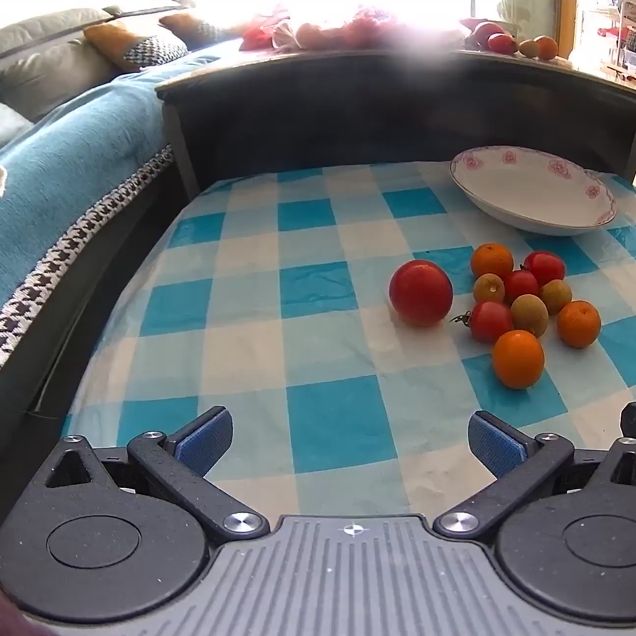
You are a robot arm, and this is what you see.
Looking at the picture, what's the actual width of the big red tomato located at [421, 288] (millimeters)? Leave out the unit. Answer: 40
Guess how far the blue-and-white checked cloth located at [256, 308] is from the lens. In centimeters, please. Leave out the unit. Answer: 26.5
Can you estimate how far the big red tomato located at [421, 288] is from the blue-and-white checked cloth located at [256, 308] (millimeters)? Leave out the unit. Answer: 120
